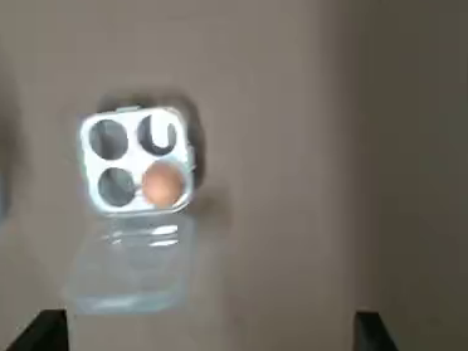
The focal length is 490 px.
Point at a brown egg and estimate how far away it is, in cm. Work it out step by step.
Location: (164, 181)
Edge pixels: (149, 202), (175, 168)
Apparent span = √((175 − 149)² + (202 − 168)²) = 43 px
True span ≈ 3.9 cm
Depth = focal length × true span / apparent span = 490 × 3.9 / 43 = 44.4 cm
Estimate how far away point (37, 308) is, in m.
0.541
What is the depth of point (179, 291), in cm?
40.4
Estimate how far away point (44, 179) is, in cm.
50.7
